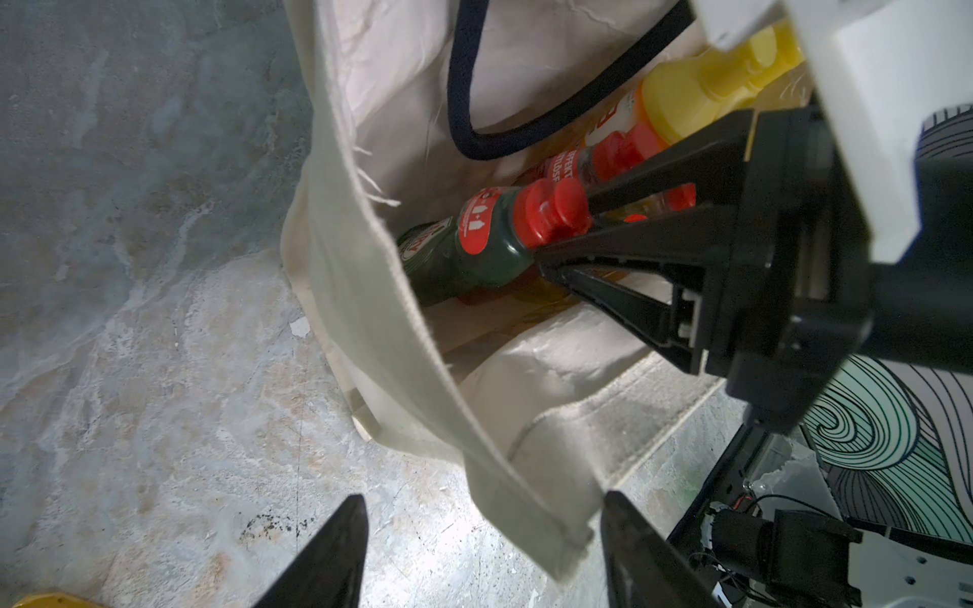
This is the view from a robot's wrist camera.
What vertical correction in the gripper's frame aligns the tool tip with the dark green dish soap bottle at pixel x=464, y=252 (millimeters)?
29 mm up
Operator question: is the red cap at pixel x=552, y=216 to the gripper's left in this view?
no
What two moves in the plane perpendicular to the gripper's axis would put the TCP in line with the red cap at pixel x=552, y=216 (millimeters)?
33 mm right, then 53 mm up
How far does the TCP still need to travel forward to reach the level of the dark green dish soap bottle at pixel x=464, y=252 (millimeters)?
roughly 123 mm
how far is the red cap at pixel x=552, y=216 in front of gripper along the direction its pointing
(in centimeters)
roughly 9.6 cm
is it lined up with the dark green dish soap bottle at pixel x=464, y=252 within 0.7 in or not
no
